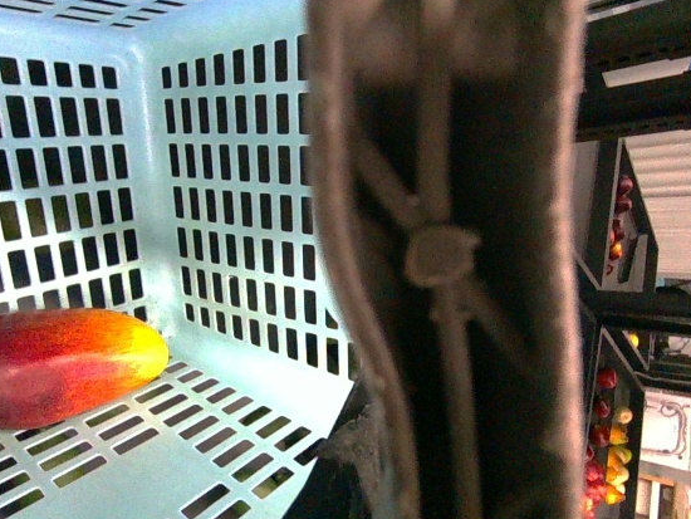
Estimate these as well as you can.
The distance between the lens and the spot at (x=245, y=312) is 31 cm.
The straight-line distance between the mango @ (x=47, y=367) and the spot at (x=265, y=176) is 14 cm.
The mango @ (x=47, y=367) is at a depth of 24 cm.
The distance of the spot at (x=245, y=312) from the spot at (x=38, y=430) is about 13 cm.
In this image, the depth of the spot at (x=265, y=176) is roughly 27 cm.
The z-distance from the camera to the spot at (x=251, y=442) is 27 cm.
The spot at (x=266, y=135) sits 27 cm from the camera.
